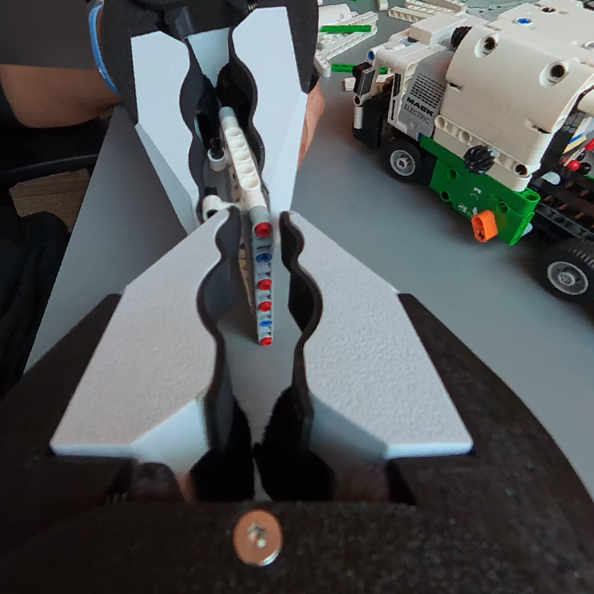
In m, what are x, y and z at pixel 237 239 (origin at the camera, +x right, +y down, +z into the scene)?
(-0.020, -0.020, 0.133)

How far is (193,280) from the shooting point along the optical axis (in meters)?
0.097

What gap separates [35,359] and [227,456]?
11.3cm

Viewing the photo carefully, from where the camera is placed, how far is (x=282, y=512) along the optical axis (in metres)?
0.055

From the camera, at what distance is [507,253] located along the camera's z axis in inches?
9.10

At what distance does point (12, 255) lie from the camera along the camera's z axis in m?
0.317

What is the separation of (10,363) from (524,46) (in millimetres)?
353

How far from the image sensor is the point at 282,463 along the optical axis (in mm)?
176

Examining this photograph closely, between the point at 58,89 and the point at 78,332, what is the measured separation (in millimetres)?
359

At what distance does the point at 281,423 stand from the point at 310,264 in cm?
10.2

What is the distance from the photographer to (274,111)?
15.4 cm

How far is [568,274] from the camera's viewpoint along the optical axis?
201 millimetres

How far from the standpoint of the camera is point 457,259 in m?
0.231

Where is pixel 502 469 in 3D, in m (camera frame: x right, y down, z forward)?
(0.030, 0.025, 0.066)

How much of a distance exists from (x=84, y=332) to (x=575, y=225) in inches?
8.96

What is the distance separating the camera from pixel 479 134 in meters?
0.195

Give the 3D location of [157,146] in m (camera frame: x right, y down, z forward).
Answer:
(-0.056, -0.061, 0.153)

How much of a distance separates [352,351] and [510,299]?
164mm
